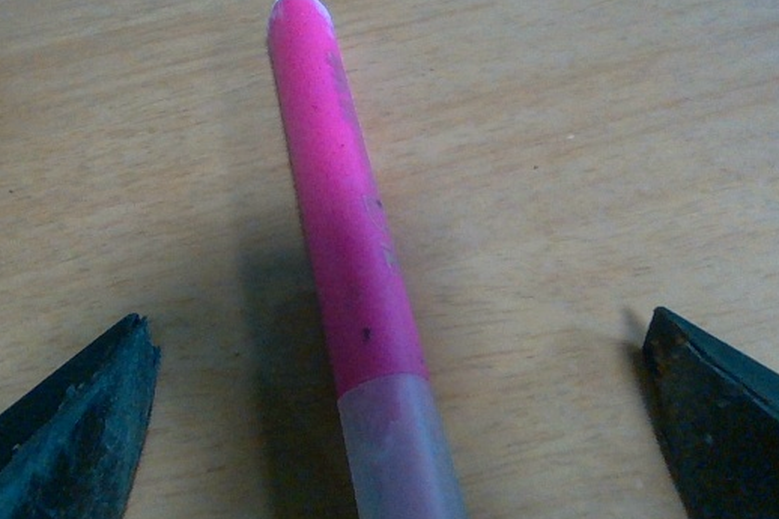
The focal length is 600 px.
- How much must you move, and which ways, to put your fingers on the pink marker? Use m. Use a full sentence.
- To touch the pink marker, the robot must shift its gripper 0.000 metres right, 0.007 metres down and 0.029 metres back.
